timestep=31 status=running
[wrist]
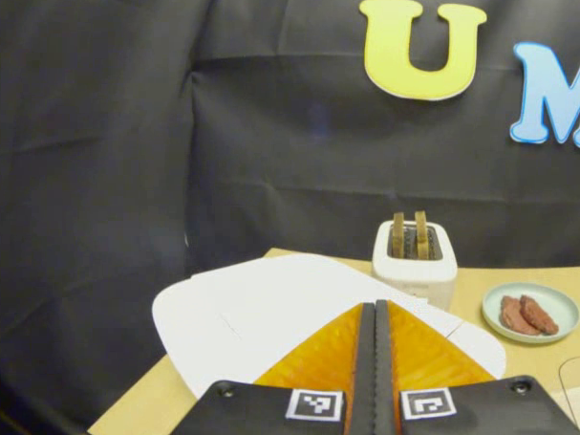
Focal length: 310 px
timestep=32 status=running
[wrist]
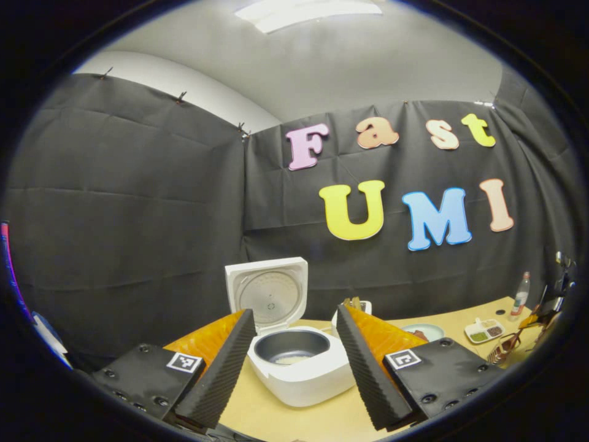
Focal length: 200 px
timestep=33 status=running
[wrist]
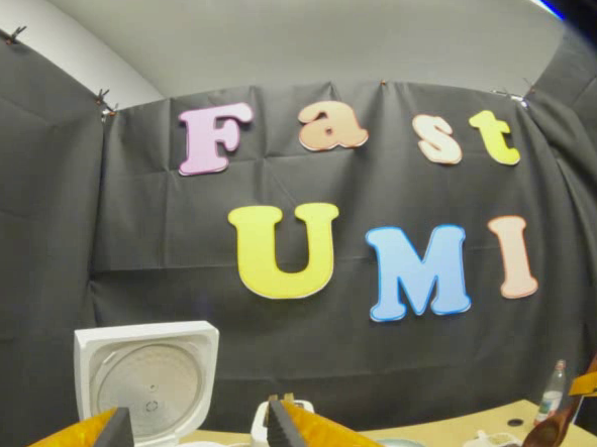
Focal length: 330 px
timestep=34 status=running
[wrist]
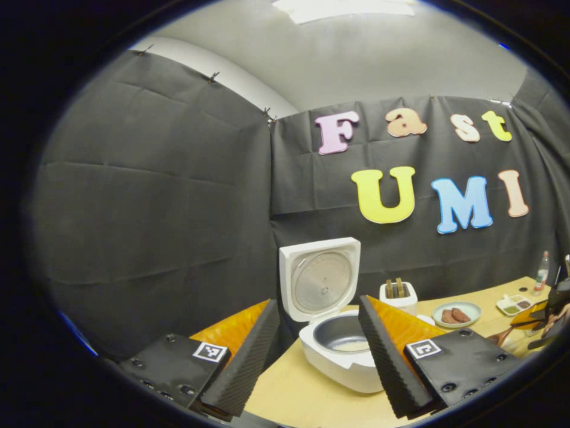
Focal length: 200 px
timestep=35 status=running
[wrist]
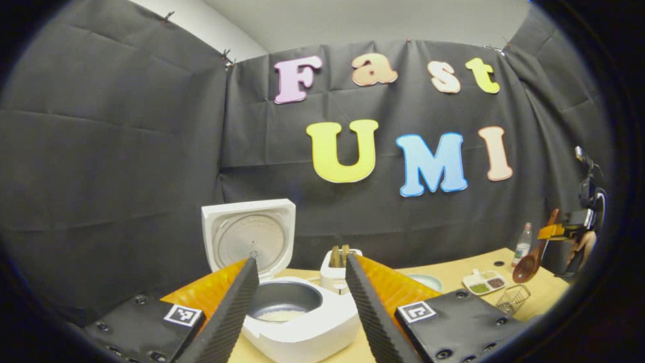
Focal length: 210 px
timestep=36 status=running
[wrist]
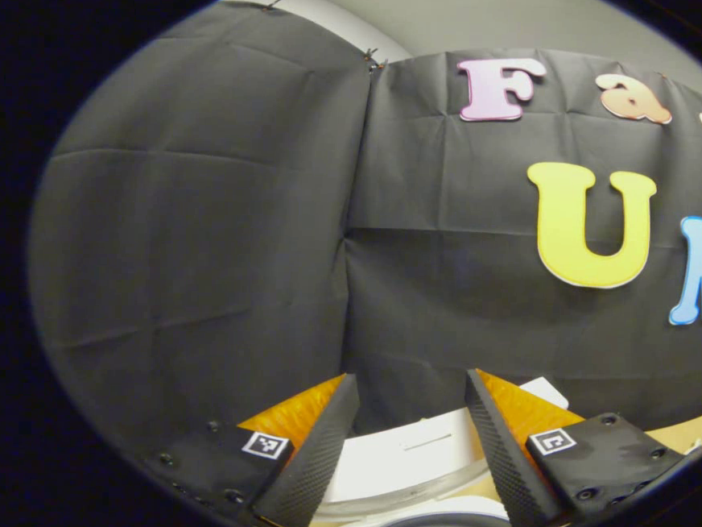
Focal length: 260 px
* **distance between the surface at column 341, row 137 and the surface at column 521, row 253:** 69.2 centimetres
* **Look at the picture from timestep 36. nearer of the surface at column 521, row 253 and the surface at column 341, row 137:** the surface at column 521, row 253
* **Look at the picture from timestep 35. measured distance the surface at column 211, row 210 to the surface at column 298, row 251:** 68.5 centimetres
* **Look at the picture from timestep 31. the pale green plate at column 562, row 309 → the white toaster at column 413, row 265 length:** 39.3 centimetres
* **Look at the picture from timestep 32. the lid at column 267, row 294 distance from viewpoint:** 54.6 centimetres
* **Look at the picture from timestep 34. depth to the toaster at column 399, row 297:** 52.7 centimetres
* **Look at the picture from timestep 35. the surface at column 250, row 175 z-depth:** 108.9 centimetres
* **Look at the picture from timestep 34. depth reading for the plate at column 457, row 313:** 39.8 centimetres
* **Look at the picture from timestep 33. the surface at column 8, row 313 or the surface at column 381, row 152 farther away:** the surface at column 381, row 152
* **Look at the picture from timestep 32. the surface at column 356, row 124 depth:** 105.3 centimetres
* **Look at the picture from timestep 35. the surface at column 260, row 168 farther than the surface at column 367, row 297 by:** 98.4 centimetres
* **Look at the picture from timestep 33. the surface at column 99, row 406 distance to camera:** 33.7 centimetres
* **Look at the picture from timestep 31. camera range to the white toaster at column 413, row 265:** 42.5 centimetres
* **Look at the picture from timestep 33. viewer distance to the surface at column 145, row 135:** 123.5 centimetres
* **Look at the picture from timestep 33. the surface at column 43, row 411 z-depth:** 58.6 centimetres
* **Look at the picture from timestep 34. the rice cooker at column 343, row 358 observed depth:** 29.2 centimetres
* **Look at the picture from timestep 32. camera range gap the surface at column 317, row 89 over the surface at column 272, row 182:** 93.7 centimetres
